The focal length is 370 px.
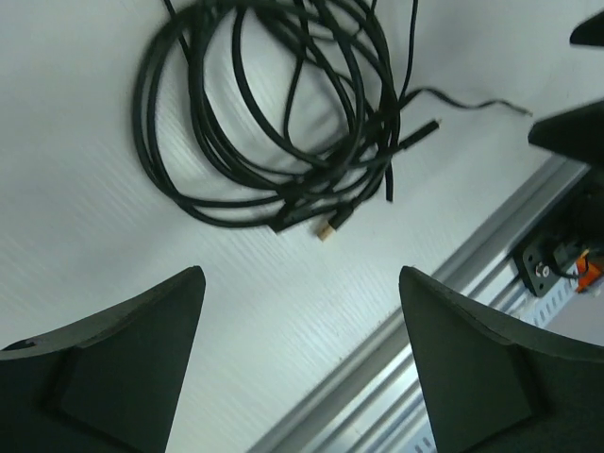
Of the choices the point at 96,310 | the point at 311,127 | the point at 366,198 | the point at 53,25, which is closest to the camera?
the point at 53,25

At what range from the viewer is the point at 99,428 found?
0.077m

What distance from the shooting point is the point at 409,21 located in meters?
0.258

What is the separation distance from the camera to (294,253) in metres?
0.268

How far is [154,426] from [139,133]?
16.0 centimetres

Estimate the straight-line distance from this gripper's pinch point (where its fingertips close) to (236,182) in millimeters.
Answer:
98

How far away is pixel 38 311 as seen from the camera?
215mm

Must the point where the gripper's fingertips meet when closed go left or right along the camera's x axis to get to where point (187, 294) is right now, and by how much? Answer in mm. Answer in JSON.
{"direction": "left", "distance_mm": 35}

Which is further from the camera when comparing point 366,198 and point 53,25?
point 366,198

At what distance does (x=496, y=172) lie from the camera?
325 mm

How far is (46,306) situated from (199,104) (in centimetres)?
14.7

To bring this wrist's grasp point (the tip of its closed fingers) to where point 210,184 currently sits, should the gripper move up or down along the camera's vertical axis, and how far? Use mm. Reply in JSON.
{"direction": "up", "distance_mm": 51}

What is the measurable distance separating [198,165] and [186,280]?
11.8 cm

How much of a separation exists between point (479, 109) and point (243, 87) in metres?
0.207

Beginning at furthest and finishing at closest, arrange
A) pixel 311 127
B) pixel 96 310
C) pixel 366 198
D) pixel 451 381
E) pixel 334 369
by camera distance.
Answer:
1. pixel 334 369
2. pixel 366 198
3. pixel 311 127
4. pixel 96 310
5. pixel 451 381

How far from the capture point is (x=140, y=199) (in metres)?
0.221

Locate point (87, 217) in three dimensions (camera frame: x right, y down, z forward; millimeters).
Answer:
(-118, -12, 213)

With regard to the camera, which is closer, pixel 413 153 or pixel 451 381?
pixel 451 381

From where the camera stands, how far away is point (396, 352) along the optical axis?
1.079 feet

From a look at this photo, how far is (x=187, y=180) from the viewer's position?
0.749 ft

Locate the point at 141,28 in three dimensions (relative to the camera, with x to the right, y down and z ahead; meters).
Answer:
(-0.083, -0.116, 0.202)

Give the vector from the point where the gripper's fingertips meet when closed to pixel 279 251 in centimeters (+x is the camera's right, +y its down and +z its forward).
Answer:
(-0.7, -0.7, 11.3)

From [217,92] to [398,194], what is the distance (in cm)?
15.5

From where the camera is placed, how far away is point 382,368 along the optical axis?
1.070ft

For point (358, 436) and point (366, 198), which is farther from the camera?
point (358, 436)

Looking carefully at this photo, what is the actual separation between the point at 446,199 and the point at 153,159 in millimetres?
233

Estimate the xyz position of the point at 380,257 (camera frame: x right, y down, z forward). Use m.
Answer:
(0.071, 0.016, 0.297)
